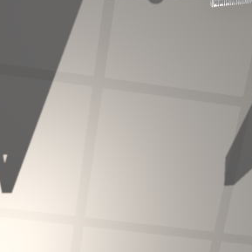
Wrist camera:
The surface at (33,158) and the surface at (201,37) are 7.0 cm apart.
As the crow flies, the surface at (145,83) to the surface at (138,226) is 5.3 cm.
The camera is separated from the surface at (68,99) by 12.5 cm.
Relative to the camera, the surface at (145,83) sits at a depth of 12.5 cm.
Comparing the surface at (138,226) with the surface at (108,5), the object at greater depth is the surface at (138,226).
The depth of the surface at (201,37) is 12.2 cm.
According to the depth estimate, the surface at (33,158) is 13.0 cm from the camera.
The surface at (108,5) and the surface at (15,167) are 6.4 cm apart.
